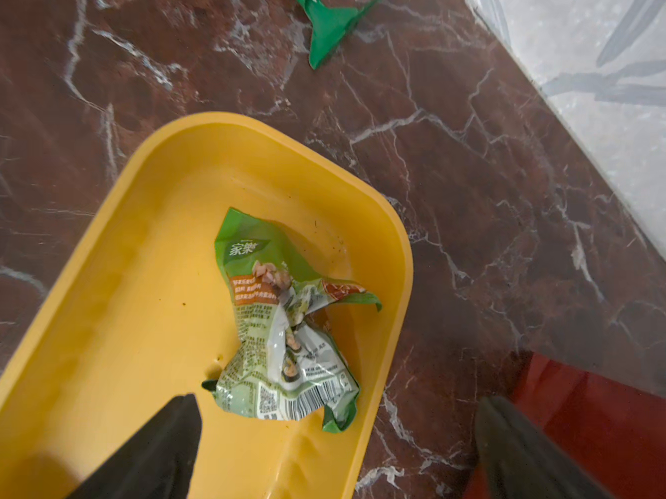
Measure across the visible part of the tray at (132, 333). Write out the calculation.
Actual size ≈ 16.3 cm
Opposite edges: (50, 293), (358, 469)
Size in pixels = sqrt((358 - 50)^2 + (469 - 293)^2) = 355 px
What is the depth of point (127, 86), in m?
0.222
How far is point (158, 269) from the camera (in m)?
0.208
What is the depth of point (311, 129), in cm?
26.5
